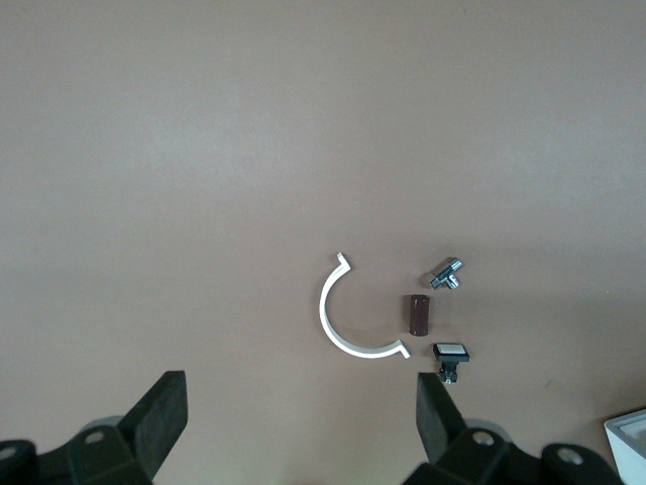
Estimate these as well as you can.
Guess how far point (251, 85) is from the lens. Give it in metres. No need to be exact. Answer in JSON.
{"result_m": 0.59}

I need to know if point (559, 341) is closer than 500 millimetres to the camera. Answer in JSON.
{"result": false}

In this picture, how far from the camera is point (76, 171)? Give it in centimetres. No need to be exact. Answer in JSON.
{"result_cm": 62}

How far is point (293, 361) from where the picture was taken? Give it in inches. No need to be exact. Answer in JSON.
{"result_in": 26}

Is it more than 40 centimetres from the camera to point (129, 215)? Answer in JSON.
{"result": true}

